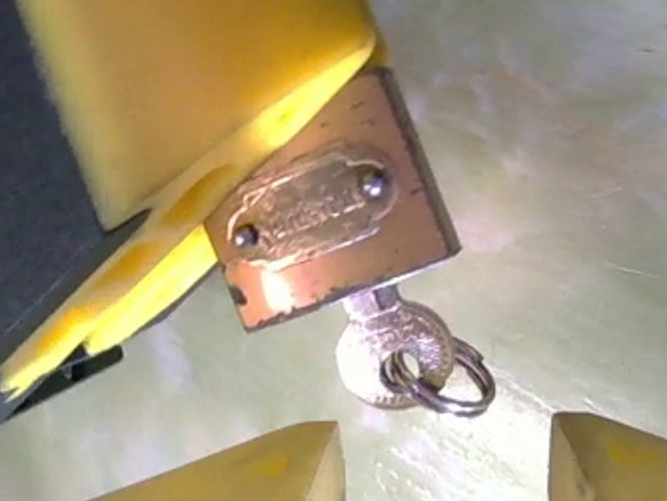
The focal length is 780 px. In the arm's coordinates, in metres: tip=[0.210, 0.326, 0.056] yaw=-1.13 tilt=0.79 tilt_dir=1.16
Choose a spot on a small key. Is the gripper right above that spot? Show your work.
Small key: at (388, 324)
Where the gripper would land: (591, 396)
Offset right in the picture ≈ -0.009 m
Offset up in the picture ≈ 0.015 m
Picture right, in the arm's axes = (cos(yaw), sin(yaw)) = (cos(-1.13), sin(-1.13)) = (0.427, -0.904)
Picture up, in the arm's axes = (-sin(yaw), cos(yaw)) = (0.904, 0.427)
Move = offset right * picture right + offset up * picture up = -0.009 * (0.427, -0.904) + 0.015 * (0.904, 0.427) = (0.010, 0.015) m
Target = tip + move = (0.210, 0.326) + (0.010, 0.015) = (0.220, 0.341) m
Length of the move = sqrt(0.010^2 + 0.015^2) = 0.018 m
Lined up (within 0.02 m)? 0.018 < 0.02, so yes
